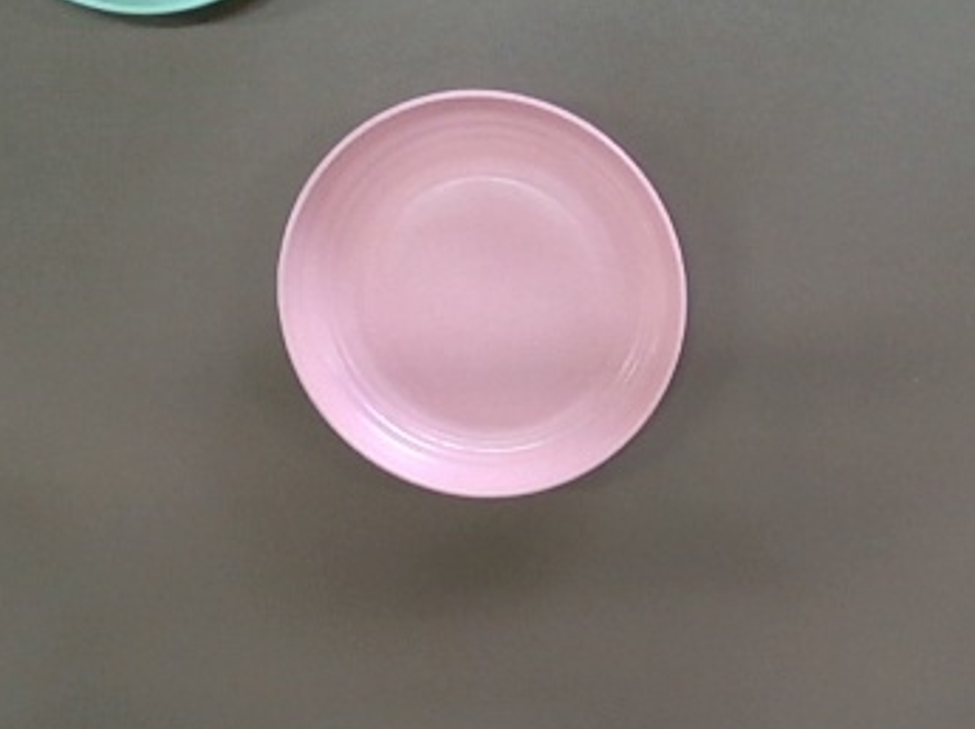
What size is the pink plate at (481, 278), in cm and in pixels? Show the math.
Actual size ≈ 19.9 cm
Edge pixels: (337, 149), (628, 440)
Size in the image = √((628 − 337)² + (440 − 149)²) = 412 px
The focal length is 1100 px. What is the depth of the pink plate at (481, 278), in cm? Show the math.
Depth = focal length × actual size / size in the image = 1100 × 19.9 / 412 = 53.1 cm
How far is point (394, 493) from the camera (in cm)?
58.9
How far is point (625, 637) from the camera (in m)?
0.611
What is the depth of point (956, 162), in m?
0.529
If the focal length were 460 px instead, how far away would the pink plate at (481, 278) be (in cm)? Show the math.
Depth = focal length × actual size / size in the image = 460 × 19.9 / 412 = 22.2 cm
